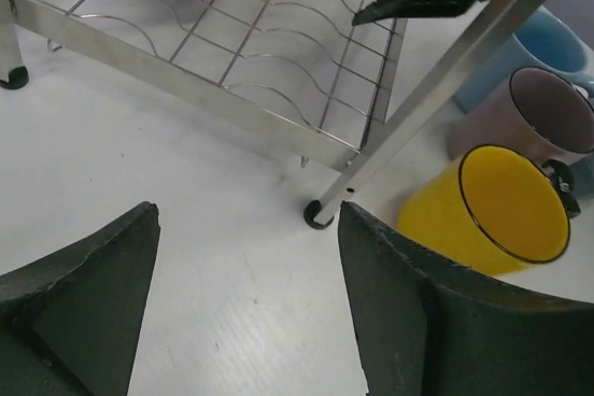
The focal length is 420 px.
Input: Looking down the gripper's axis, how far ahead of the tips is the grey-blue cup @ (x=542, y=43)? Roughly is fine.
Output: 291 millimetres from the fingertips.
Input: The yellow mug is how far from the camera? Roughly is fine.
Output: 338 millimetres from the camera.
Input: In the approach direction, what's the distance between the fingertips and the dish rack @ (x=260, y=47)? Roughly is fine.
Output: Approx. 270 millimetres.
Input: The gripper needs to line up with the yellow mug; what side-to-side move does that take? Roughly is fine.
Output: My estimate is 194 millimetres right.
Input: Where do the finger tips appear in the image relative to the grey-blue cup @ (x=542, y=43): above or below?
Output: The finger tips appear below the grey-blue cup @ (x=542, y=43) in the image.
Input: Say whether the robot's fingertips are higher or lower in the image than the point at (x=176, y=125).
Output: In the image, the robot's fingertips appear lower than the point at (x=176, y=125).
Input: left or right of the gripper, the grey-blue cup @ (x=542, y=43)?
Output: From what I can see, right.
